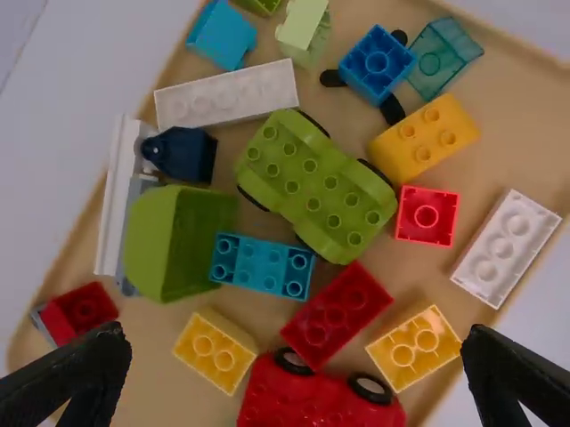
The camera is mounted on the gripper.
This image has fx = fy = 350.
<question>left or right: which way does the red block at x=353, y=300 go to reach the tan tray at x=515, y=95?
[A] left
[B] right</question>
<answer>B</answer>
<question>Which direction on screen, down or up, brings the tan tray at x=515, y=95 to the small yellow block at x=424, y=342?
[A] down
[B] up</question>
<answer>A</answer>
<question>In terms of the image's left and right, which way does the small yellow block at x=424, y=342 go to reach the tan tray at x=515, y=95?
[A] right
[B] left</question>
<answer>A</answer>
<question>As the frame is displayed, does the tan tray at x=515, y=95 sit down or up from the red block at x=353, y=300?
[A] up
[B] down</question>
<answer>A</answer>
<question>moving the gripper 4 centimeters forward: do the fingertips end up short of the small yellow block at x=424, y=342?
[A] No
[B] Yes</question>
<answer>B</answer>
